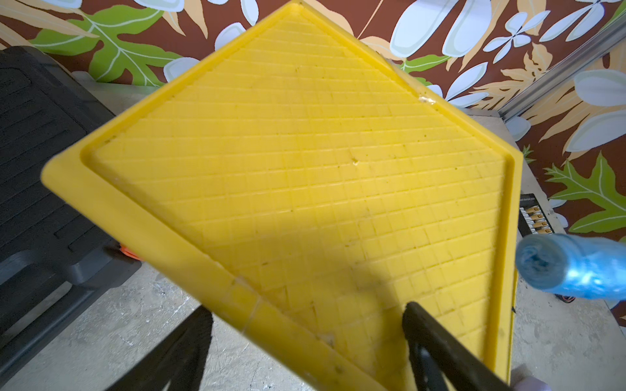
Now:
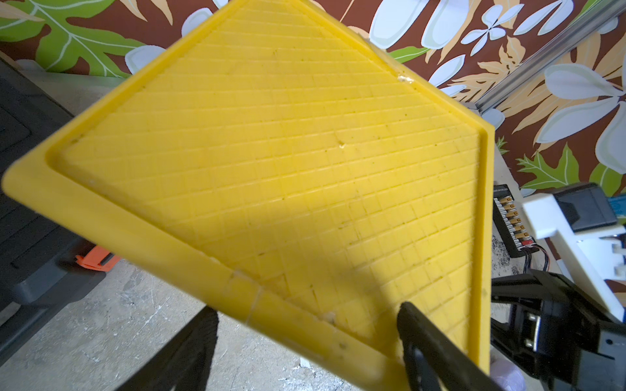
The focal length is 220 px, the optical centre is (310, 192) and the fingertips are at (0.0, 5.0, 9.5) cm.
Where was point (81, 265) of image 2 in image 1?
[123, 253]
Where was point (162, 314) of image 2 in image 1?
[190, 305]
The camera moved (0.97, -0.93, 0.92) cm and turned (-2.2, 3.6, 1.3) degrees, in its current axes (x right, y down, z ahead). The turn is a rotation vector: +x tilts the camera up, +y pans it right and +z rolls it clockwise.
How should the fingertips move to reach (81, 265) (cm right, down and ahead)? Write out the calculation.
Same point in image 1: (123, 253)
Lens distortion: small
Corrected for the turn = (123, 253) rotated by (2.2, -3.6, -1.3) degrees = (101, 252)
Parallax in x = 101 − 81 = 20 px
Pixels from centre = 101 − 310 = -209 px
Depth = (focal length × move right − pixels from centre × move ahead) ÷ parallax = (220 × 0.97 − (-209) × 0.92) ÷ 20 = (213.4 − (-192.28)) ÷ 20 = 405.68 ÷ 20 = 20.3 cm
Right of the camera ≈ -21.3 cm
Down from the camera ≈ 6.4 cm
From the fingertips = (right, down, depth) − fingertips = (-21.3, 6.4, 20.3) − (0.0, 5.0, 9.5) = (-21.3, 1.4, 10.8) cm
Would closing now pinch that exact spot? no
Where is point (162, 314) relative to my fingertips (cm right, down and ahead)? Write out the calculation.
Same point in image 1: (190, 305)
Lens distortion: small, but non-square pixels can throw off triangulation
Estimated depth ≈ 24.8 cm
Right of the camera ≈ -16.7 cm
Down from the camera ≈ 13.0 cm
From the fingertips = (right, down, depth) − fingertips = (-16.7, 13.0, 24.8) − (0.0, 5.0, 9.5) = (-16.7, 8.0, 15.3) cm
Would closing now pinch that exact spot? no
